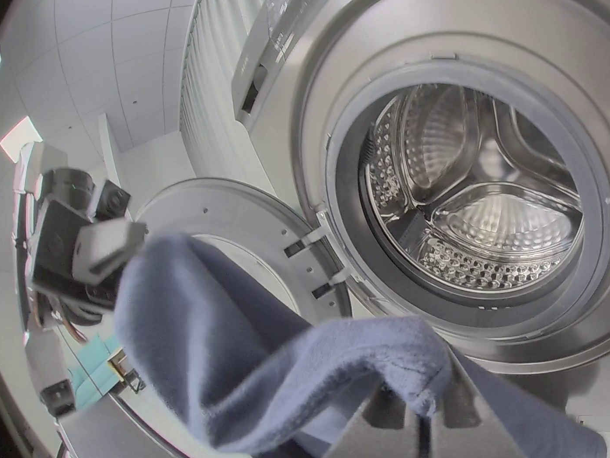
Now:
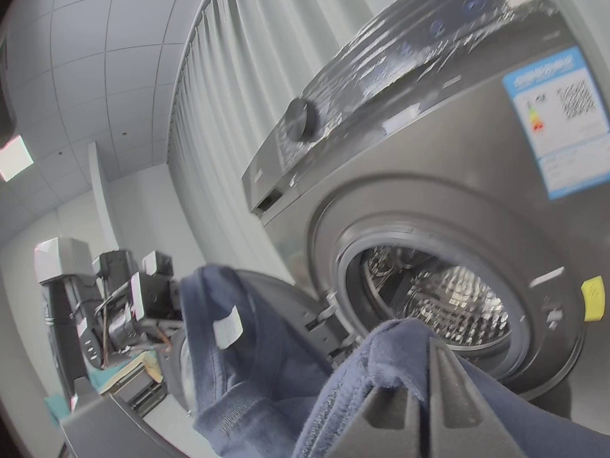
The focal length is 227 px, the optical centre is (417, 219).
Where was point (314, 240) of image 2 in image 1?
[301, 128]
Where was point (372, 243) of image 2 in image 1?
[374, 97]
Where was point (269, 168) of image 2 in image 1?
[255, 47]
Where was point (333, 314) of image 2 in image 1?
[322, 237]
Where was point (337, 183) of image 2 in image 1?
[328, 20]
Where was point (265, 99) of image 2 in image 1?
hidden
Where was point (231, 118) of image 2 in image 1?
hidden
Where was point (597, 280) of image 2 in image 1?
out of view
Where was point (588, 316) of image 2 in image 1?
out of view
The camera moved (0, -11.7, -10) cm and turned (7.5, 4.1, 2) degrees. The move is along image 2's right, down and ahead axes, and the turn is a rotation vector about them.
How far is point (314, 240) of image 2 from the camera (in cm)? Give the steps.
Match in image 1: (301, 128)
Lens distortion: too large to triangulate
Depth by eye ≈ 37.4 cm
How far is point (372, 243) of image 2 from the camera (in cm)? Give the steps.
Match in image 1: (374, 97)
Lens distortion: too large to triangulate
Depth by eye ≈ 29.8 cm
